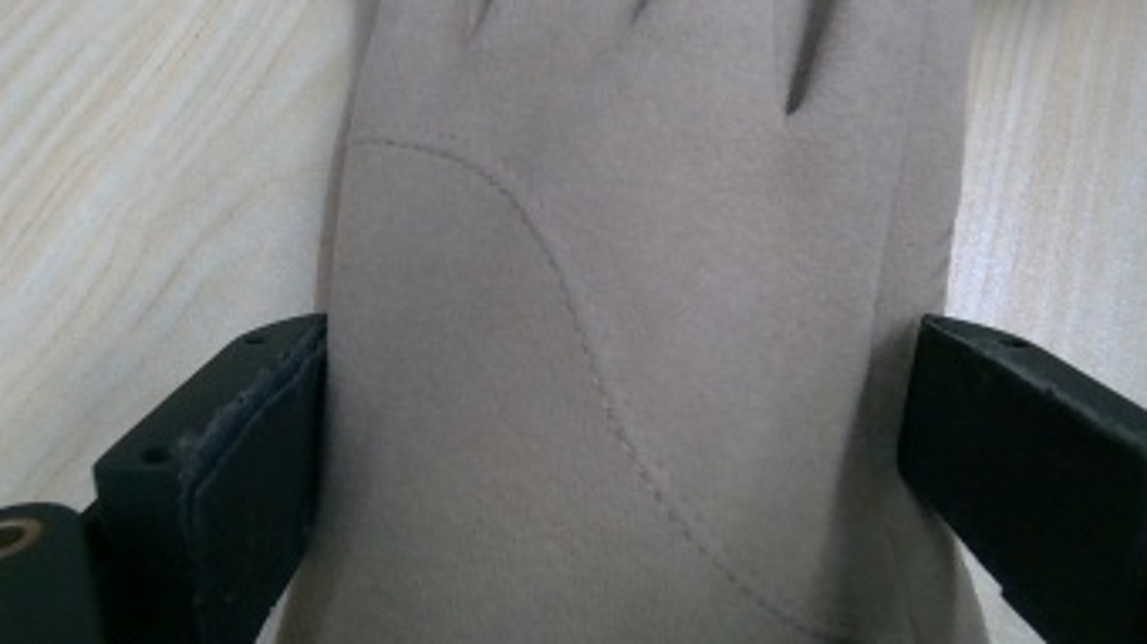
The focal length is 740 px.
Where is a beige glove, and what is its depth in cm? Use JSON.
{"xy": [629, 537], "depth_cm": 8.4}
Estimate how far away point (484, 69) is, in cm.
10.7
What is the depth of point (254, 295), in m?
0.116
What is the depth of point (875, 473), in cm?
9.2
